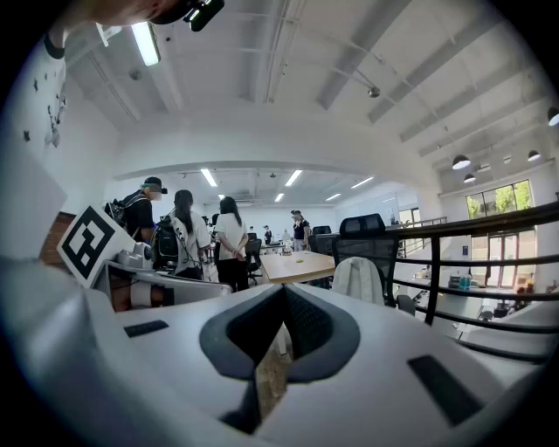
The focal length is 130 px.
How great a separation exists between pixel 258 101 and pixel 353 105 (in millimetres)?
2030

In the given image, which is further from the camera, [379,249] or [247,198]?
[247,198]

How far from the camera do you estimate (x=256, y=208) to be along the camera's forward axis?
16.578 feet

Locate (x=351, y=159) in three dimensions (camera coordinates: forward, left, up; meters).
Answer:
(2.273, -1.336, 1.183)

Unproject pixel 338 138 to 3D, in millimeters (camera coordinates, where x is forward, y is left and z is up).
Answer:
(2260, -1099, 1618)

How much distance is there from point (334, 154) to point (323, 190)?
3.328 metres

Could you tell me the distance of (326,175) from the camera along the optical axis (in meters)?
4.553

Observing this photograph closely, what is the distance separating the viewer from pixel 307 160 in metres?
2.014

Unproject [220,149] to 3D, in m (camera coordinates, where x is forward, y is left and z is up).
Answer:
(1.704, 0.917, 1.035)

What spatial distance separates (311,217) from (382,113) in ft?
13.550

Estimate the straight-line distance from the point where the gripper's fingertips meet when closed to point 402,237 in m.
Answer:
1.062

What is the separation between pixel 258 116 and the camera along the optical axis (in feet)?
6.240

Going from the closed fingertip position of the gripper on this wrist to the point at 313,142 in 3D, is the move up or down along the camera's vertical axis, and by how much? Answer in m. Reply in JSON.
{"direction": "up", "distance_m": 1.406}

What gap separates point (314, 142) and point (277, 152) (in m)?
0.746

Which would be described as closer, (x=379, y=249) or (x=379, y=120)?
(x=379, y=249)

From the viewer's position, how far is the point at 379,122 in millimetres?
2447

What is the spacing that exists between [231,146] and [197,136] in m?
0.589

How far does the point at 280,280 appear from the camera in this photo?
3.003 feet

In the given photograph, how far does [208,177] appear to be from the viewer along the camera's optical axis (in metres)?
3.330

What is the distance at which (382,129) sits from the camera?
8.758ft

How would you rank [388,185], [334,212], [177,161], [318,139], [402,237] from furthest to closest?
[334,212] > [388,185] > [318,139] > [177,161] > [402,237]

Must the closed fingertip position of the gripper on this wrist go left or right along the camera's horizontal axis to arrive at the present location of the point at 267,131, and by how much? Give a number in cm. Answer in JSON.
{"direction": "left", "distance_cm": 24.1}

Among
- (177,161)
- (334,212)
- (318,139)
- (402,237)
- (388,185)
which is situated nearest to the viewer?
(402,237)

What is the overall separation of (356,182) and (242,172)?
4.363m

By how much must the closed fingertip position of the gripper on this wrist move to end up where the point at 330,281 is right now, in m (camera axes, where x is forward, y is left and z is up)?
(1.706, -0.722, -0.871)

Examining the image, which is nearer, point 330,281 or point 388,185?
point 330,281

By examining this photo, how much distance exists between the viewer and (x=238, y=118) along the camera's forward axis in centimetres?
182.2
